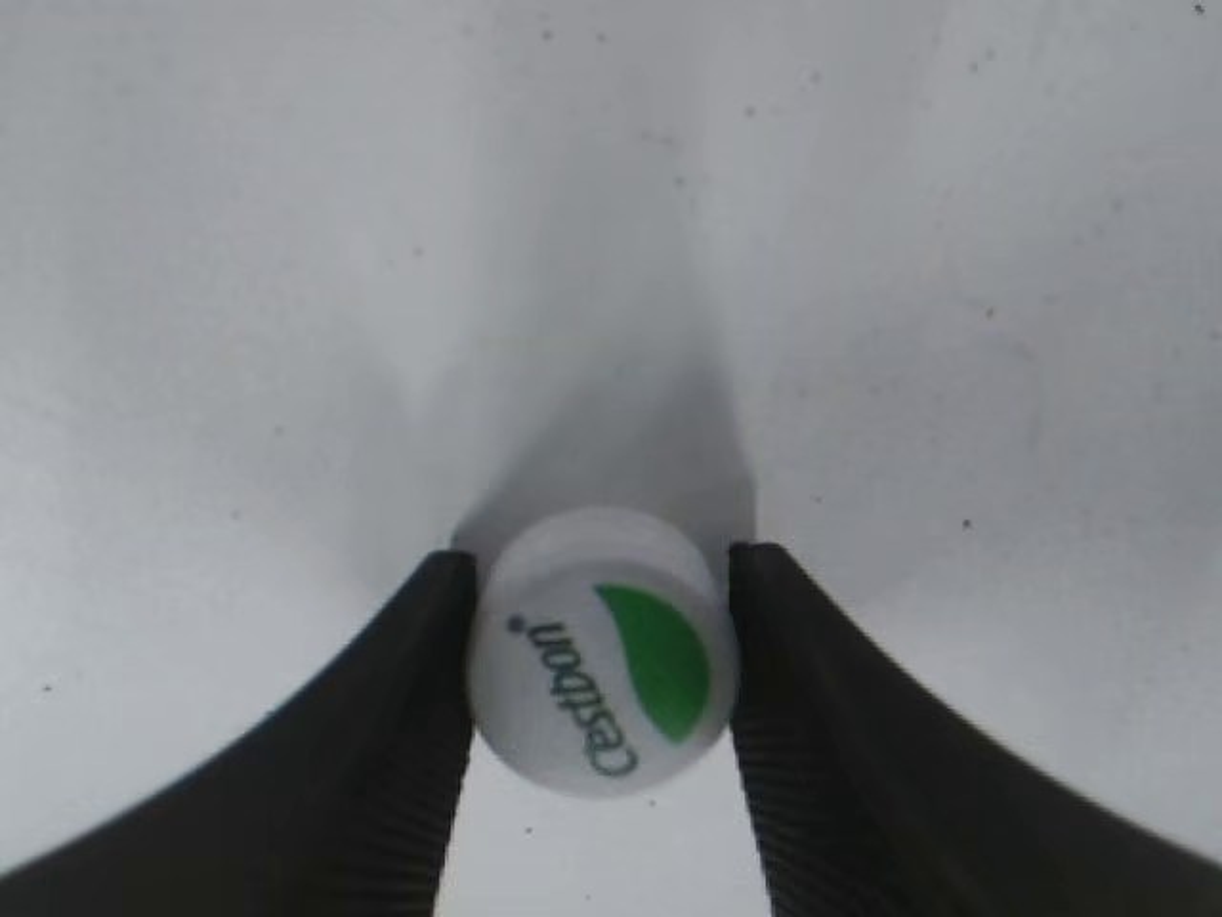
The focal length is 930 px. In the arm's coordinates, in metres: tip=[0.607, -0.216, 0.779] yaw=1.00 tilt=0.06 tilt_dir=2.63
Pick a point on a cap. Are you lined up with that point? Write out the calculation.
Cap: pixel (602, 648)
Going straight down, the gripper lands at: (606, 620)
Offset right in the image ≈ 0.000 m
Offset up in the image ≈ 0.006 m (measured in the arm's xy plane; from this camera angle, the point appears below the landing spot)
Image right, in the arm's axes = (cos(yaw), sin(yaw)) = (cos(1.00), sin(1.00)) = (0.540, 0.841)
Image up, in the arm's axes = (-sin(yaw), cos(yaw)) = (-0.841, 0.540)
Move = offset right × image right + offset up × image up = 0.000 × (0.540, 0.841) + 0.006 × (-0.841, 0.540) = (-0.005, 0.003) m
Goal = tip + move = (0.607, -0.216) + (-0.005, 0.003) = (0.602, -0.213) m
Distance to move = √((-0.005)² + 0.003²) = 0.006 m
Lined up (within 0.02 m)? 0.006 < 0.02, so yes
